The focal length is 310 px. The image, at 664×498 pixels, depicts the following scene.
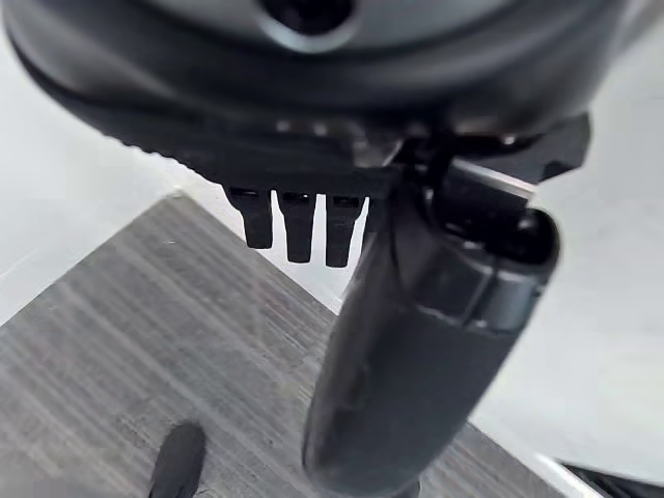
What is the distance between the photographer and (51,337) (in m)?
0.551

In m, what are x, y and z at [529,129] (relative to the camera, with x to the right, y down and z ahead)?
(0.033, -0.024, 0.057)

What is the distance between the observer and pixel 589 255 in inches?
9.20

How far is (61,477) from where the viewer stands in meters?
0.490

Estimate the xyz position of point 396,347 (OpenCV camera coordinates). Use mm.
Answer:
(9, 16, 59)

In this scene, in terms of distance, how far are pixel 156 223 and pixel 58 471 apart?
449 millimetres

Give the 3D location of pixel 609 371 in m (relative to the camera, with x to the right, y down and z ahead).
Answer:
(0.273, 0.115, 0.326)

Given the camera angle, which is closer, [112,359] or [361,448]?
[361,448]

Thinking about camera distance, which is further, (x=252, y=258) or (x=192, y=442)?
(x=252, y=258)

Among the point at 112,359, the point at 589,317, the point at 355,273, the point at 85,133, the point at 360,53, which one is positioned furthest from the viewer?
the point at 112,359

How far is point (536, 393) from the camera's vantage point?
1.421 ft

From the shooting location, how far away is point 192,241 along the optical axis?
2.156 feet

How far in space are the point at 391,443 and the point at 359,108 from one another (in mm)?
70

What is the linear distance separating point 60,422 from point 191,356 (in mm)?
217

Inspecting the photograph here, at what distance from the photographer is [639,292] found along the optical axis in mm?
233

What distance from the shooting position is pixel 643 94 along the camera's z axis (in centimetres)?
15.2

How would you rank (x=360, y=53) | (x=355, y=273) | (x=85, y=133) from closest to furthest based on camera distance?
(x=360, y=53) < (x=355, y=273) < (x=85, y=133)

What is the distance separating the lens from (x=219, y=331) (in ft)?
1.993

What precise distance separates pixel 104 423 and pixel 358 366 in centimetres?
66.4

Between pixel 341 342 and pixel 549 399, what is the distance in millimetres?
483

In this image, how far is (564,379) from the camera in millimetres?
377

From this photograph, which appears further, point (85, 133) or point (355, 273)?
point (85, 133)

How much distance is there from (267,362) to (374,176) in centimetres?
60.9
